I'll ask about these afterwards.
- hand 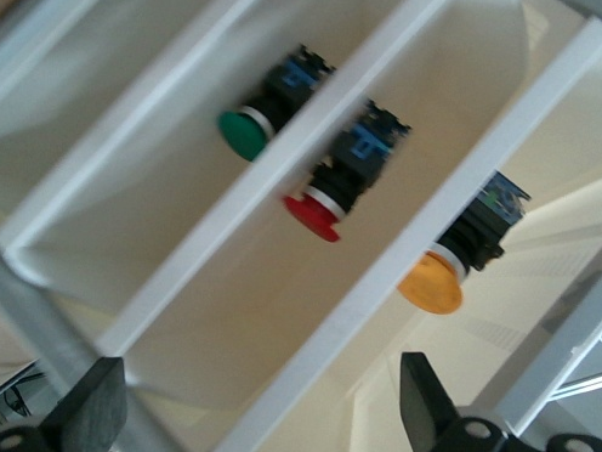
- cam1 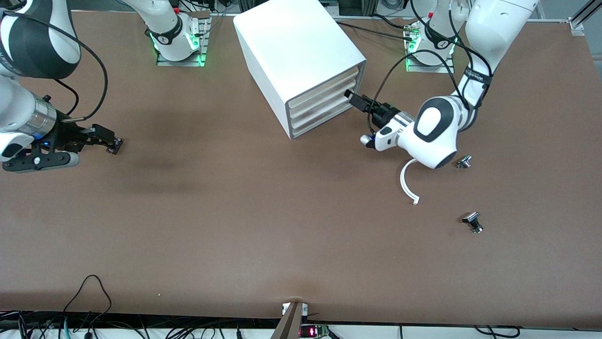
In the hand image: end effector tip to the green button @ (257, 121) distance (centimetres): 16
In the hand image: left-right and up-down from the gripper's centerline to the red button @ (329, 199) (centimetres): 3 to the right, 5 up
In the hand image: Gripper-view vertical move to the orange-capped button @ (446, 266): up
